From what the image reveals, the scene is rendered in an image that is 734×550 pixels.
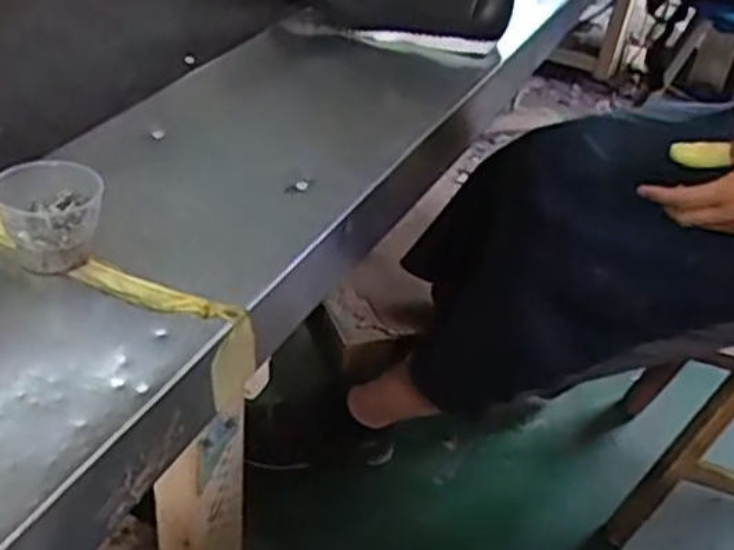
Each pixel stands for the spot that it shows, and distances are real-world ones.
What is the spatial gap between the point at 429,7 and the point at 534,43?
5.93 inches

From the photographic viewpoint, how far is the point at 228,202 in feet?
2.021

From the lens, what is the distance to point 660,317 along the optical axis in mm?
948

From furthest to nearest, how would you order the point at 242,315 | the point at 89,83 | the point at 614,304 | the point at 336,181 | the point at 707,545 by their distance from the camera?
the point at 707,545
the point at 614,304
the point at 89,83
the point at 336,181
the point at 242,315

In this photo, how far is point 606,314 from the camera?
0.955 m

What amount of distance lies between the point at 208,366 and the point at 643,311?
0.607 metres

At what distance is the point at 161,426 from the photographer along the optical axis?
0.454 m

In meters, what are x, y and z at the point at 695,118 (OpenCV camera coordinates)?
(0.396, -0.189, 1.051)

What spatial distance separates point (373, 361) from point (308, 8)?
0.586m

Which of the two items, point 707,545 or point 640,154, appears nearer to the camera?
point 640,154

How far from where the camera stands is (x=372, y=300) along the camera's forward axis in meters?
1.454

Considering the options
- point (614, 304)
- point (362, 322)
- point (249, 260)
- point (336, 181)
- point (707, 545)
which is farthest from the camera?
point (362, 322)

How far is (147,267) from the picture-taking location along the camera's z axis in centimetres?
57.4

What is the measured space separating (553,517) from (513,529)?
0.067m

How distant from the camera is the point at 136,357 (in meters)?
0.470

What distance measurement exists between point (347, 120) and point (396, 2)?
17.0 centimetres

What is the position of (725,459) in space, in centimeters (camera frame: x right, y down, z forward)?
(58.6, 30.2, 142.9)

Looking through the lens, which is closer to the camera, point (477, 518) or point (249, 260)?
point (249, 260)

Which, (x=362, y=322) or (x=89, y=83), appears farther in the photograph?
(x=362, y=322)

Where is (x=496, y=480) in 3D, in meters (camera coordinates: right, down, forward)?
(0.198, 0.313, 1.316)

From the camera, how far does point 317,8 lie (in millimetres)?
898

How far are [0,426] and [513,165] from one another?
730 mm

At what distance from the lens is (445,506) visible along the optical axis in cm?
126.3
